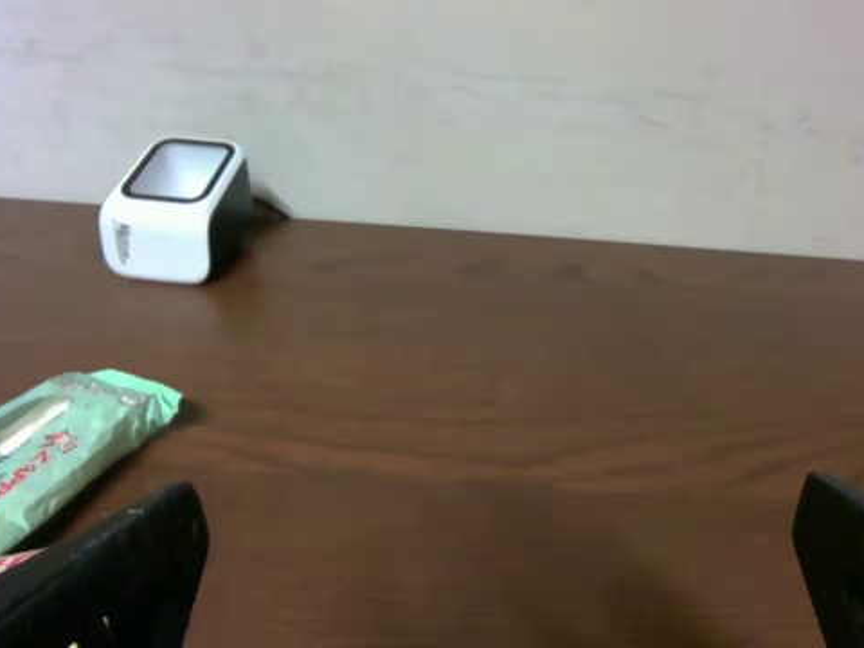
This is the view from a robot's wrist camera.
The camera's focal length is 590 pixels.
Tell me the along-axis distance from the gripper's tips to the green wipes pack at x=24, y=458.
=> 14.1 cm
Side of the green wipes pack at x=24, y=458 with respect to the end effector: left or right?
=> Left
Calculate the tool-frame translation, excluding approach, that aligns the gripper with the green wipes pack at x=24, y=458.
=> Left: 21.3 cm, down: 9.5 cm
